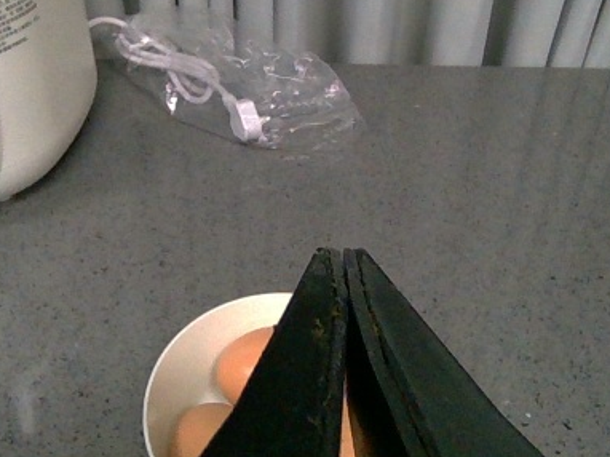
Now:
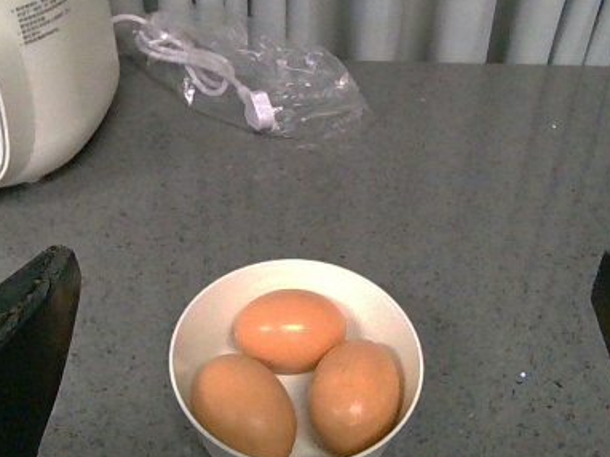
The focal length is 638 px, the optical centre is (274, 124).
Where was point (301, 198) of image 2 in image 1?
[289, 217]
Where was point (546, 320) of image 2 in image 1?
[552, 351]
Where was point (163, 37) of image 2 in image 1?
[144, 41]
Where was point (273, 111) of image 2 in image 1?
[260, 121]
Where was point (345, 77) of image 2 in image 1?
[336, 84]
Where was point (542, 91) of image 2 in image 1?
[540, 96]
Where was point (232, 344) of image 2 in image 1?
[214, 389]
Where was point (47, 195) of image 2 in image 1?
[18, 215]
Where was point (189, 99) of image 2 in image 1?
[171, 107]
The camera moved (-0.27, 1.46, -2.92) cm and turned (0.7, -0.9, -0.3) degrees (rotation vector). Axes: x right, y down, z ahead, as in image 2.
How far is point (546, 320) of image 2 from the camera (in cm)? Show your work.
In image 1: (552, 351)
Lens distortion: small
Without the rotation = (552, 351) rotated by (-0.7, 0.9, 0.3) degrees = (564, 363)
Disparity in y = 363 - 320 = 43 px
Pixels from centre = 363 - 124 = 239 px
Depth = (focal length × move down - pixels from centre × move ahead) / disparity = (638 × 1.46 - 239 × (-2.92)) / 43 = (931.48 - (-697.88)) / 43 = 1629.36 / 43 = 37.9 cm
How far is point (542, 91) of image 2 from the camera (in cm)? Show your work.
In image 1: (540, 96)
Lens distortion: small
Without the rotation = (540, 96) rotated by (-0.7, 0.9, 0.3) degrees = (552, 105)
Disparity in y = 105 - 91 = 14 px
Pixels from centre = 105 - 124 = -19 px
Depth = (focal length × move down - pixels from centre × move ahead) / disparity = (638 × 1.46 - (-19) × (-2.92)) / 14 = (931.48 - 55.48) / 14 = 876 / 14 = 62.6 cm
